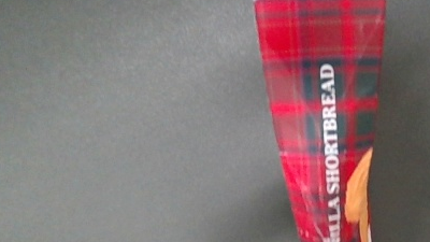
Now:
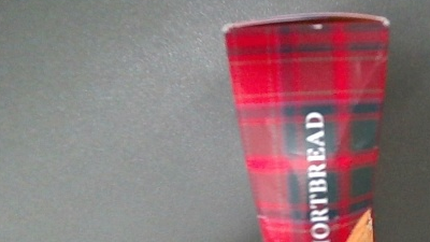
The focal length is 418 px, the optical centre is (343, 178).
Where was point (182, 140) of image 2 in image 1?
[196, 107]
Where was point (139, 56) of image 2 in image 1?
[159, 30]
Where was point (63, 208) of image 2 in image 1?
[89, 167]
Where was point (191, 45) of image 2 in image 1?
[206, 21]
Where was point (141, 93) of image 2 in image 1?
[160, 63]
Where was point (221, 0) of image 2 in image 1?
out of view
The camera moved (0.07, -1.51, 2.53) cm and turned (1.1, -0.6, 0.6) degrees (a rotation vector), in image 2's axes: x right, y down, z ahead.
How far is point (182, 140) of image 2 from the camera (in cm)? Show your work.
In image 1: (196, 107)
Lens distortion: small
Without the rotation = (196, 107) rotated by (-1.1, 0.6, -0.6) degrees = (201, 117)
Disparity in y = 117 - 140 = -23 px
Pixels from centre = 117 - 178 = -61 px
Depth = (focal length · move down - pixels from centre · move ahead) / disparity = (418 · (-1.51) - (-61) · 2.53) / (-23) = (-631.18 - (-154.33)) / (-23) = -476.85 / (-23) = 20.7 cm
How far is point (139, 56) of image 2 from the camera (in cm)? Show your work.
In image 1: (159, 30)
Lens distortion: small
Without the rotation = (159, 30) rotated by (-1.1, 0.6, -0.6) degrees = (164, 42)
Disparity in x = 164 - 139 = 25 px
Pixels from centre = 164 - 343 = -179 px
Depth = (focal length · move right - pixels from centre · move ahead) / disparity = (418 · 0.07 - (-179) · 2.53) / 25 = (29.26 - (-452.87)) / 25 = 482.13 / 25 = 19.3 cm
